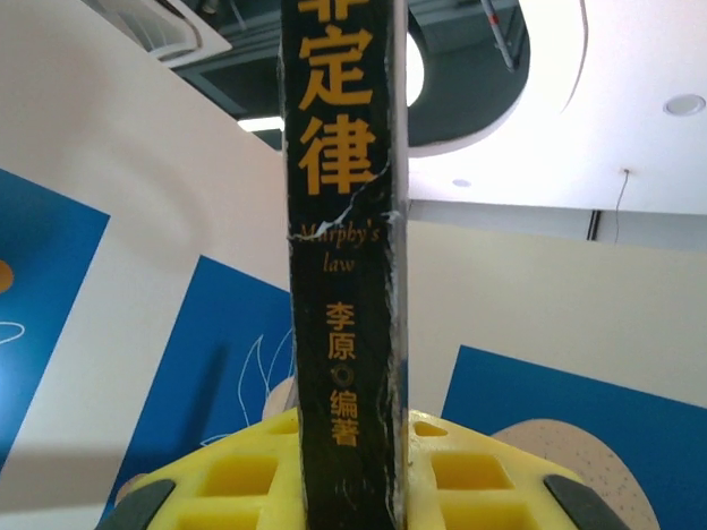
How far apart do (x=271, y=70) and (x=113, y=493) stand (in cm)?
288.9

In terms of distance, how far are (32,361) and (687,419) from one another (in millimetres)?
702

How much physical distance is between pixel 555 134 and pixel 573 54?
578mm

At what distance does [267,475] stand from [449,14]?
2.476m

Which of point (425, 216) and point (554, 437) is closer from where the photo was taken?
point (554, 437)

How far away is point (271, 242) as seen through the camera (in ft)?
2.220

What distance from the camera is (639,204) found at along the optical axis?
8.745ft

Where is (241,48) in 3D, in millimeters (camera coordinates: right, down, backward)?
(-718, -1396, -2846)

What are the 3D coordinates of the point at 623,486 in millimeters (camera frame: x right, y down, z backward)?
(310, 254, -506)

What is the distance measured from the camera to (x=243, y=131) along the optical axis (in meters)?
0.609

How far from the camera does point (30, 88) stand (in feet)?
1.347

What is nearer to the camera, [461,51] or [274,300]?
[274,300]

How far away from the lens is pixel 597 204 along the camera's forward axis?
9.260 feet

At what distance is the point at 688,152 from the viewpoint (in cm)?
210.5

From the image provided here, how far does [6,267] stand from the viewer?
0.415 metres

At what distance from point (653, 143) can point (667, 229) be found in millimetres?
837

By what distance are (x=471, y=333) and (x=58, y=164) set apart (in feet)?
1.825

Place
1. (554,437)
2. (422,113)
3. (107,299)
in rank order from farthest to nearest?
1. (422,113)
2. (554,437)
3. (107,299)

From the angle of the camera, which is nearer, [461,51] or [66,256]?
[66,256]

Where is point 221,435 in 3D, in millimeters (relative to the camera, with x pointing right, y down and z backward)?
(-193, 249, -648)

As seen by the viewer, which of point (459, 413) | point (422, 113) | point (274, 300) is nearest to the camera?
point (459, 413)

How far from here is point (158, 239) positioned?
20.91 inches

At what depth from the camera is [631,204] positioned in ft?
8.837
